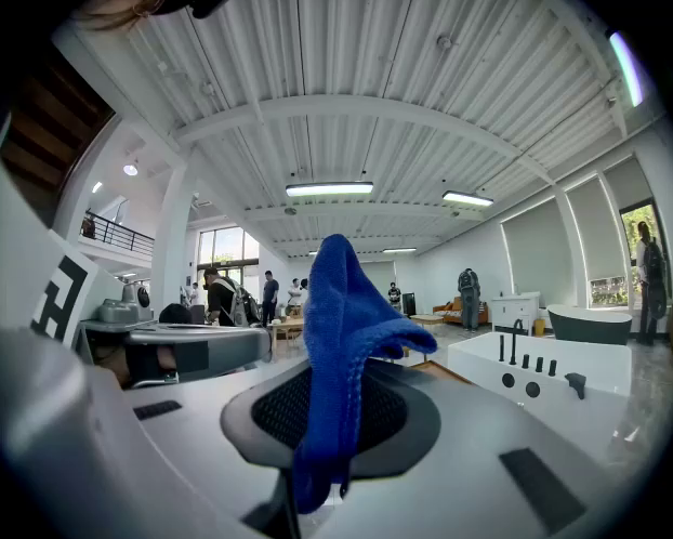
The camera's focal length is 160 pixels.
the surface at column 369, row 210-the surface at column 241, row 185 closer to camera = surface at column 241, row 185
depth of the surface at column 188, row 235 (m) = 4.91
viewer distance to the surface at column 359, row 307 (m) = 0.10
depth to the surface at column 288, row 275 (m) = 5.33
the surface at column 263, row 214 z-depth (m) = 2.91
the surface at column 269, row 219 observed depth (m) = 2.96
